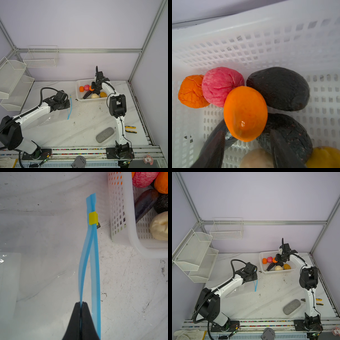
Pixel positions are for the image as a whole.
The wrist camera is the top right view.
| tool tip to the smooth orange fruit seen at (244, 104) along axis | 2.0 centimeters |
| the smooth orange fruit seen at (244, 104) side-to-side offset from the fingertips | 0.1 centimeters to the left |
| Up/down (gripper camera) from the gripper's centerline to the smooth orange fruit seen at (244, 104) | up |
